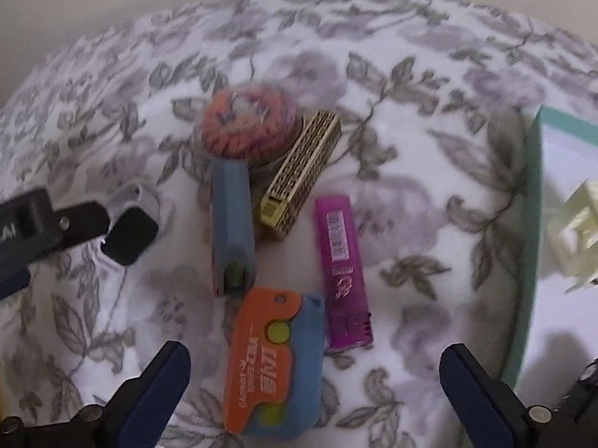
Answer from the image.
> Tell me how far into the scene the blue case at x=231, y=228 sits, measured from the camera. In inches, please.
5.7
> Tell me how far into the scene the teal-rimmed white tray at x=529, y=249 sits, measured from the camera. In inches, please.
5.5
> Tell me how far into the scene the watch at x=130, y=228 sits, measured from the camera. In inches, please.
7.1
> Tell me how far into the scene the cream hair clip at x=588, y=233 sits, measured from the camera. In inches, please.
5.5
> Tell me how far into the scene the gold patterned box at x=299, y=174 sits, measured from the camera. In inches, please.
6.8
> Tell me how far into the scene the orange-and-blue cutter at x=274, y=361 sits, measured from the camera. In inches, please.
5.4
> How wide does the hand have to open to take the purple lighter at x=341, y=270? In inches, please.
0.8
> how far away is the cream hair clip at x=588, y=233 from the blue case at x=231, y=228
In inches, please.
7.6
